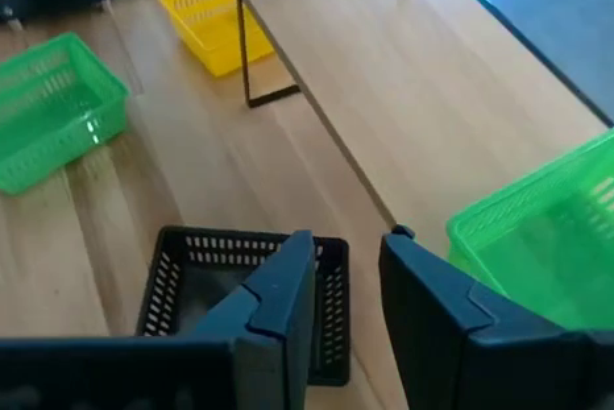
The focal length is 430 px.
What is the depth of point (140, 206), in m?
0.415
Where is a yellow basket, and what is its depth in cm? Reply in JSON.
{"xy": [200, 5], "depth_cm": 53.0}
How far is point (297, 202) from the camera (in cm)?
43.5
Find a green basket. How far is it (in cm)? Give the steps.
Position in the image: (16, 121)
Edge pixels: (0, 63), (60, 165)
Span in the image = sqrt((60 - 0)**2 + (165 - 63)**2) = 118 px
Physical span ~ 11.9 cm
Depth = focal length * physical span / span in the image = 430 * 11.9 / 118 = 43.4 cm
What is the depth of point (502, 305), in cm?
6.7
